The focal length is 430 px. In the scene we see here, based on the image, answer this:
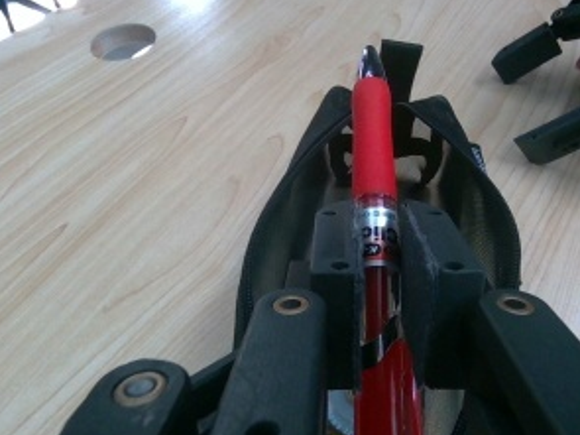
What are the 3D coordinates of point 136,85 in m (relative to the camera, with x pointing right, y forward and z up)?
(-0.106, 0.312, 0.092)

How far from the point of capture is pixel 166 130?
28.2 cm

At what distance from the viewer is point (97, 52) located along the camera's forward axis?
344 millimetres

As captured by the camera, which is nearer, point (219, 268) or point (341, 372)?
point (341, 372)

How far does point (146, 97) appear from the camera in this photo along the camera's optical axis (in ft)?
0.995

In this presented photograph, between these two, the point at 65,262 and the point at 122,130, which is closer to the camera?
the point at 65,262

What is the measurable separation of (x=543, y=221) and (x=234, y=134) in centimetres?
18.9

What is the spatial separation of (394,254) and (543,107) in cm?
23.4

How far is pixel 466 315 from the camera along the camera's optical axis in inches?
2.91

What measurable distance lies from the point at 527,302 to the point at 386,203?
0.165 ft

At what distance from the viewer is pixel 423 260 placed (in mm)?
80

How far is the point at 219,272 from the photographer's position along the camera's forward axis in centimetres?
21.8

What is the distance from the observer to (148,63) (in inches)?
12.80

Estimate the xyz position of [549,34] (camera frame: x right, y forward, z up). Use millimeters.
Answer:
(163, 252, 115)

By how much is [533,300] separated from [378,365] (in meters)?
0.036

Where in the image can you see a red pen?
(376, 144)

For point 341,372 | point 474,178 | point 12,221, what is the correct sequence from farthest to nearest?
point 12,221
point 474,178
point 341,372

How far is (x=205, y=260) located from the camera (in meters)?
0.223
